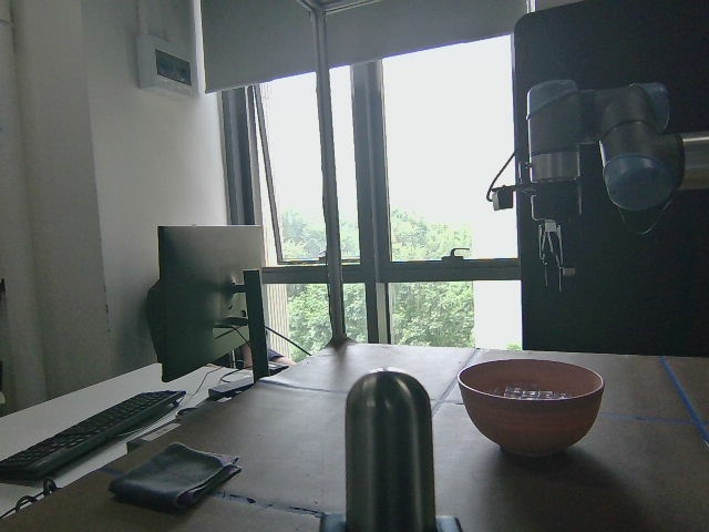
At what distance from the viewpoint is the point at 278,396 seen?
102.6 cm

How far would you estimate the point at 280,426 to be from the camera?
870 mm

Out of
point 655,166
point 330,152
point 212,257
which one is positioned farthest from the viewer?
point 330,152

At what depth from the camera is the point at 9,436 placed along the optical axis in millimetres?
1171

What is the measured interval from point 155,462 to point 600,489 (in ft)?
1.905

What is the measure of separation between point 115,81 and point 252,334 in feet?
5.624

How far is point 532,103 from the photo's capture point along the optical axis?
0.812 m

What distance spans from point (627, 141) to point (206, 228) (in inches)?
35.17

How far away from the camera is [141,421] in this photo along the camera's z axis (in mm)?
1194

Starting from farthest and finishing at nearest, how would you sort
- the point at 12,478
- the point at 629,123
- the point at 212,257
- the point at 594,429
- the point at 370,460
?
1. the point at 212,257
2. the point at 12,478
3. the point at 594,429
4. the point at 629,123
5. the point at 370,460

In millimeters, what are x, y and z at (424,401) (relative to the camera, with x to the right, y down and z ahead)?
(18, 35, 134)

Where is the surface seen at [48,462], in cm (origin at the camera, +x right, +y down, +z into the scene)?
(-57.4, 36.2, 95.9)

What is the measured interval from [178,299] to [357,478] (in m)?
1.046

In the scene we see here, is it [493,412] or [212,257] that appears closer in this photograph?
[493,412]

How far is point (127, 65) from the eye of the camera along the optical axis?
2454mm

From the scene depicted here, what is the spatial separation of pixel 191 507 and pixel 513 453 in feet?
1.408

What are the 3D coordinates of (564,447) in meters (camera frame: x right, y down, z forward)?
(0.272, 0.232, 0.669)

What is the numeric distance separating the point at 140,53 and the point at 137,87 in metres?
0.175

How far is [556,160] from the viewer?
0.788m

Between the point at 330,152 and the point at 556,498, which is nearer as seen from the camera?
the point at 556,498

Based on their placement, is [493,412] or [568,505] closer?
[568,505]

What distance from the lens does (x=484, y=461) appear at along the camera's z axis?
69.6 cm

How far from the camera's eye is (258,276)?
131.7 cm
